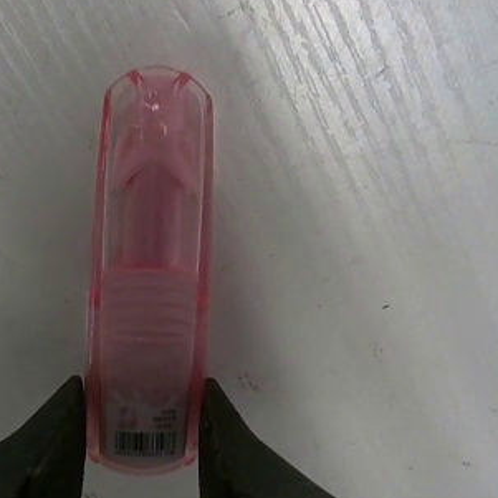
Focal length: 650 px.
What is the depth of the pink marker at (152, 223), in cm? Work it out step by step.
Actual span ≈ 8.4 cm
Edges: (140, 472), (160, 67)
Apparent span = √((160 − 140)² + (472 − 67)²) = 405 px
Depth = focal length × actual span / apparent span = 650 × 8.4 / 405 = 13.5 cm
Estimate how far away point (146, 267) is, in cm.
12.9
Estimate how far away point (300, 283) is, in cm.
13.9
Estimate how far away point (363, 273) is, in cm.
13.8
